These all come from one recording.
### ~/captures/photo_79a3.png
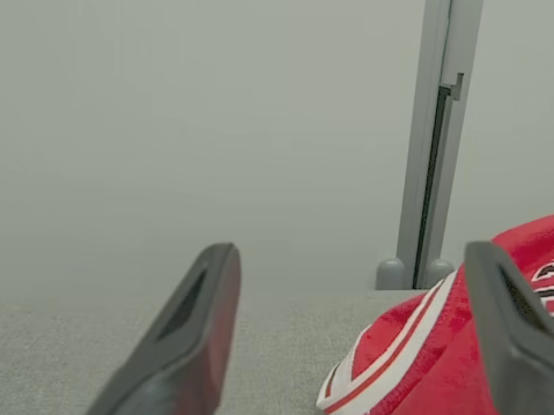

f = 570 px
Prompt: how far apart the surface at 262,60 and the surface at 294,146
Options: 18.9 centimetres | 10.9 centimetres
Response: 10.9 centimetres

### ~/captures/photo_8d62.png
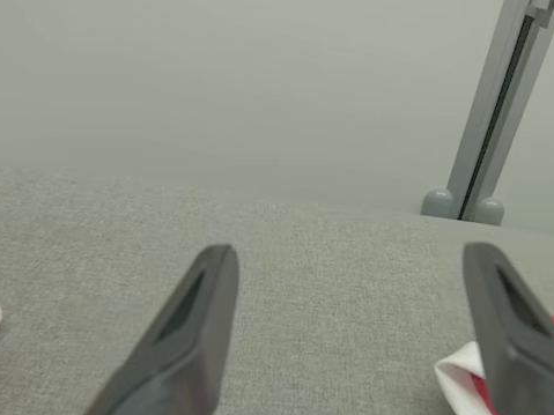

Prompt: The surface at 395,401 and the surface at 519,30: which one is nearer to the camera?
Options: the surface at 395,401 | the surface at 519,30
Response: the surface at 395,401

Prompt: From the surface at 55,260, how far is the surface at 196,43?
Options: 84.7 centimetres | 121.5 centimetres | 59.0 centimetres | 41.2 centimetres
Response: 41.2 centimetres

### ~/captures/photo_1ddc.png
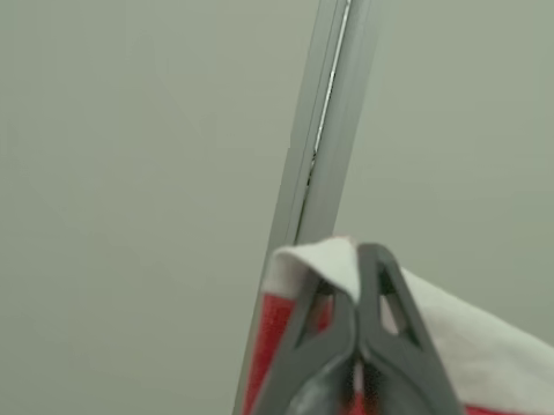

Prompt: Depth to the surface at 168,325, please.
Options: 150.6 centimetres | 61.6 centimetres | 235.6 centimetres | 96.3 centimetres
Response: 61.6 centimetres

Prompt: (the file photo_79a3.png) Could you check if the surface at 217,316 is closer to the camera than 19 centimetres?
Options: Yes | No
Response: Yes

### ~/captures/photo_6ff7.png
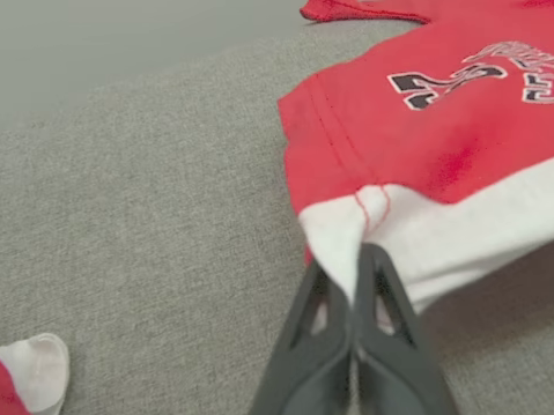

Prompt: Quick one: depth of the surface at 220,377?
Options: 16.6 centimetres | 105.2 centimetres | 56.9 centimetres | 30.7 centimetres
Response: 16.6 centimetres

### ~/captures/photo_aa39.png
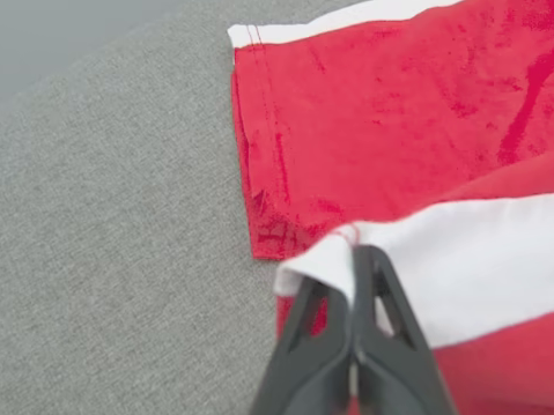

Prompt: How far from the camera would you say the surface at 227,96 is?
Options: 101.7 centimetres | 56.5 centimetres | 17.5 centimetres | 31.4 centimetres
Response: 31.4 centimetres

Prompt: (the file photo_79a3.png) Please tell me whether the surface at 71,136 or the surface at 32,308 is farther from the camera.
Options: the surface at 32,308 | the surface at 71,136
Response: the surface at 71,136

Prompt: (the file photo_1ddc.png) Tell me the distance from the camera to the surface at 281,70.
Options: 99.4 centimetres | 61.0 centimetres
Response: 61.0 centimetres

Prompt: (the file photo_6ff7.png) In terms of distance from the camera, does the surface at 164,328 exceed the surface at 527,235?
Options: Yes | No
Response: Yes

